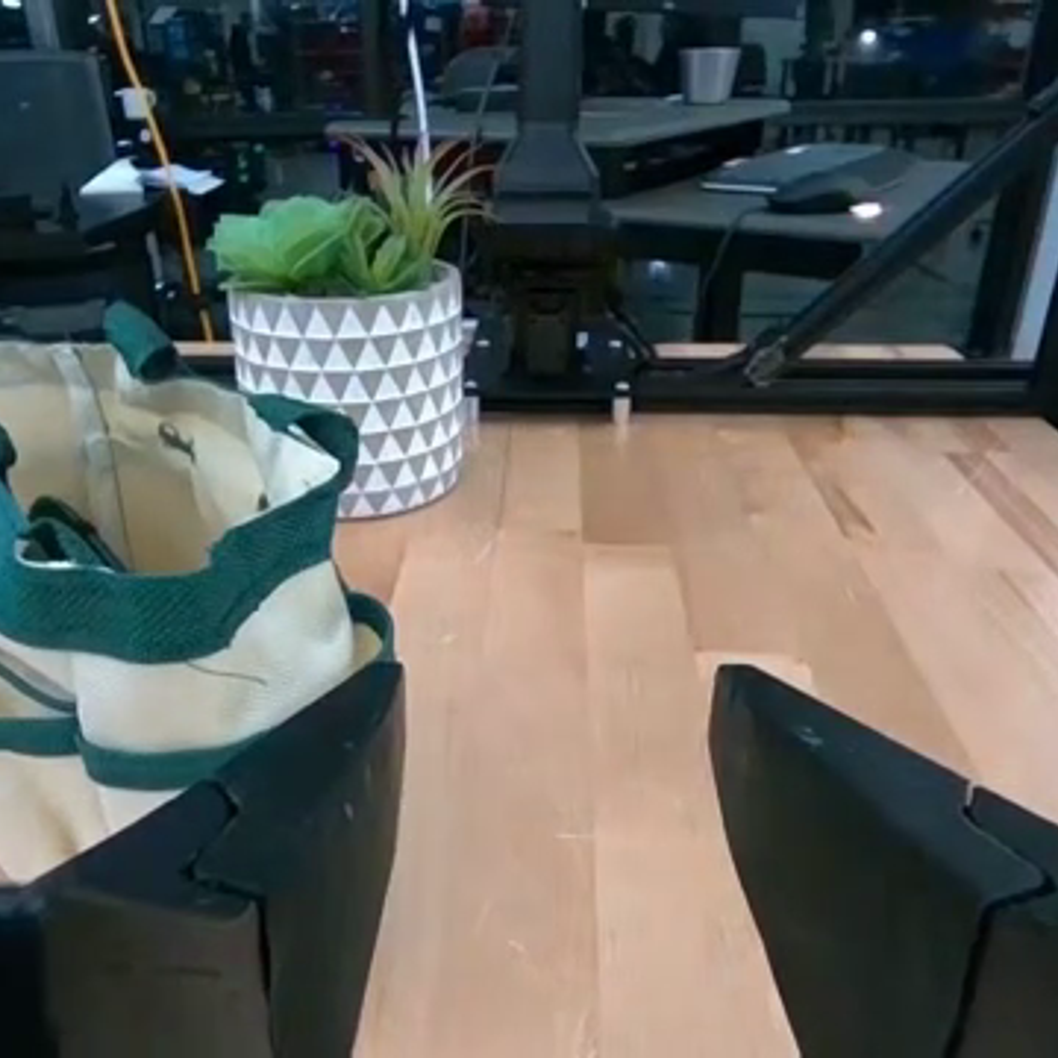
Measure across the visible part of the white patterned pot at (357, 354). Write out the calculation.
Real span ~ 12.1 cm
Edges: (345, 301), (372, 514)
Span in the image = sqrt((372 - 345)**2 + (514 - 301)**2) = 215 px
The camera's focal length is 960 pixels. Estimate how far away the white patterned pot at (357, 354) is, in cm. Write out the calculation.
Depth = focal length * real span / span in the image = 960 * 12.1 / 215 = 54.0 cm
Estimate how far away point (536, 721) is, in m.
0.385
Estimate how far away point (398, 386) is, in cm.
52.0
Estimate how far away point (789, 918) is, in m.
0.085
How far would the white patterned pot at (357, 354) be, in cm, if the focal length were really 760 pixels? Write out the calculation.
Depth = focal length * real span / span in the image = 760 * 12.1 / 215 = 42.8 cm
